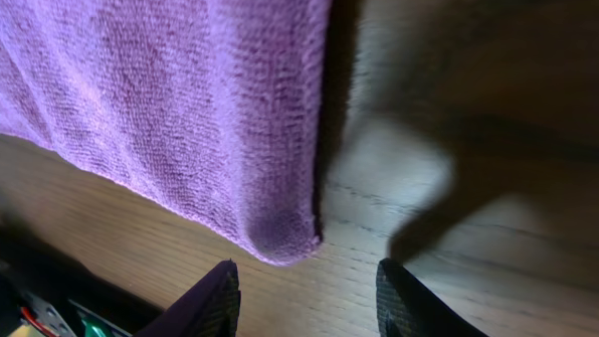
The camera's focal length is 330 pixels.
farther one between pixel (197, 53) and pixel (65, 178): pixel (65, 178)
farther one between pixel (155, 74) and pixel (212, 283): pixel (155, 74)
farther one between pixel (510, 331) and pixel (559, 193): pixel (510, 331)
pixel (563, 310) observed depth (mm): 78
